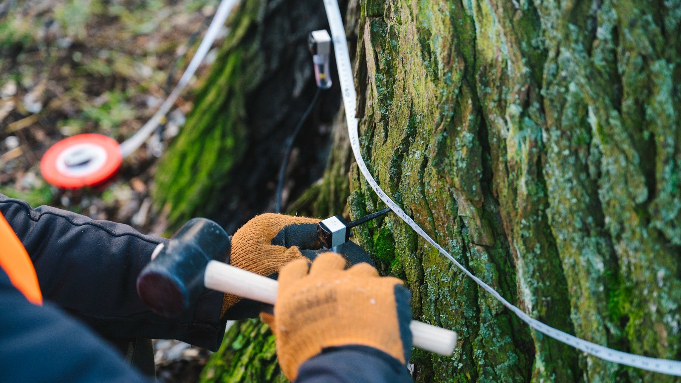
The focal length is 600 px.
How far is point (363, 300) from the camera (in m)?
0.516
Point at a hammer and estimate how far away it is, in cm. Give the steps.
Location: (208, 272)
Opposite edges: (150, 262), (455, 341)
Span in pixels = √((455 - 150)² + (341 - 262)²) = 315 px
Actual span ≈ 28.8 cm
Depth = focal length × actual span / span in pixels = 600 × 28.8 / 315 = 54.9 cm
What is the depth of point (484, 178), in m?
0.552
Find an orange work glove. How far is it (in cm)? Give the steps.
Location: (275, 253)
Opposite edges: (223, 299), (320, 220)
Span in pixels = √((320 - 223)² + (299 - 220)²) = 125 px
Actual span ≈ 13.9 cm
Depth = focal length × actual span / span in pixels = 600 × 13.9 / 125 = 66.7 cm
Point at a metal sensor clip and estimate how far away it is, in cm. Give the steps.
Location: (341, 228)
Opposite edges: (319, 238), (389, 209)
Span in pixels = √((389 - 319)² + (238 - 209)²) = 76 px
Actual span ≈ 7.9 cm
Depth = focal length × actual span / span in pixels = 600 × 7.9 / 76 = 62.4 cm
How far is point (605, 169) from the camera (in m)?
0.482
